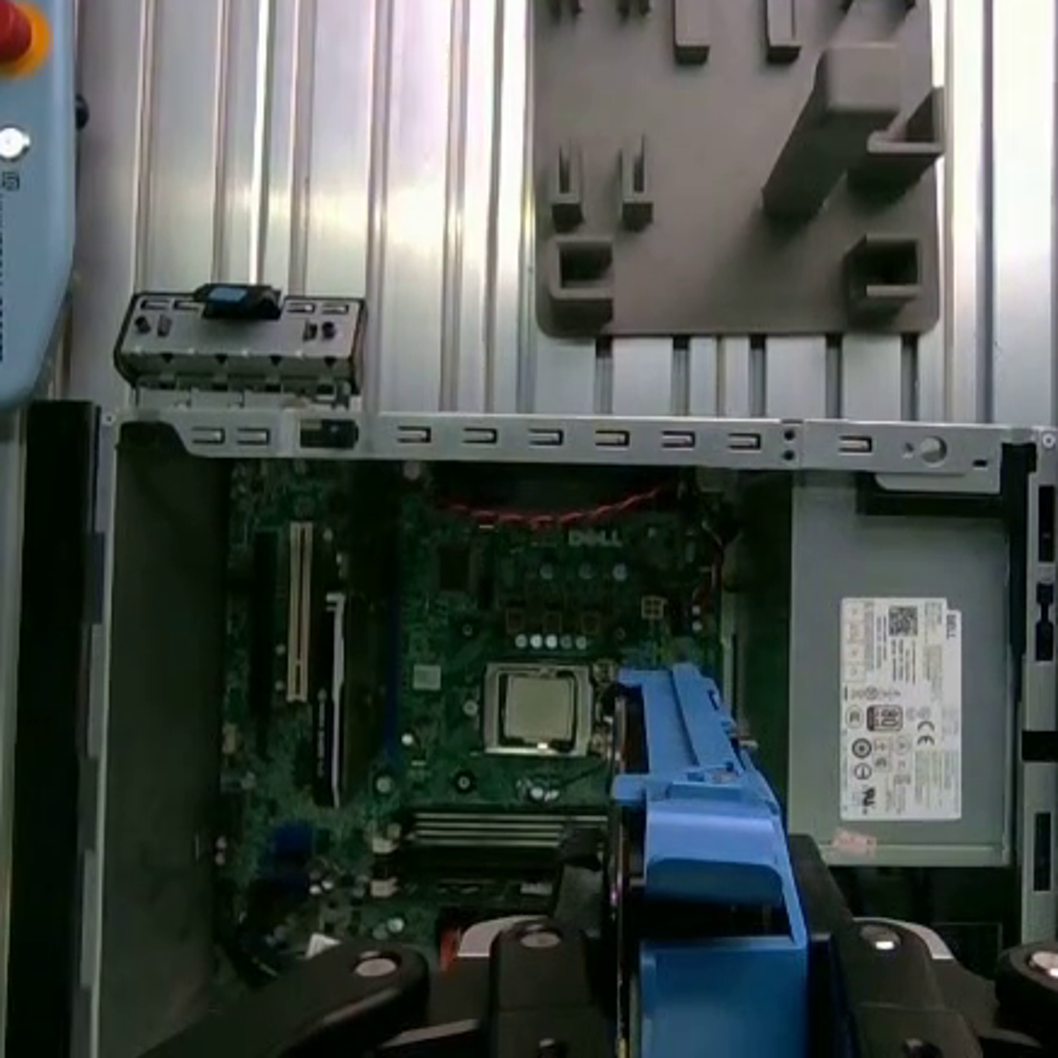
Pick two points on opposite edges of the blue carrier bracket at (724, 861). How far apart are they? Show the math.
Physical span ~ 1.9 cm
Endpoints: (643, 871), (788, 855)
Apparent span = sqrt((788 - 643)**2 + (871 - 855)**2) = 146 px
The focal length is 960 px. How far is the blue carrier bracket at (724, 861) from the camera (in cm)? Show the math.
Depth = focal length * physical span / apparent span = 960 * 1.9 / 146 = 12.5 cm
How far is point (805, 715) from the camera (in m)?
0.333
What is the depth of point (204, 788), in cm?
44.9
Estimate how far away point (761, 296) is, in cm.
48.8
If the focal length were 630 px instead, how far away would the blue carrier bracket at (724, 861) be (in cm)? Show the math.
Depth = focal length * physical span / apparent span = 630 * 1.9 / 146 = 8.2 cm
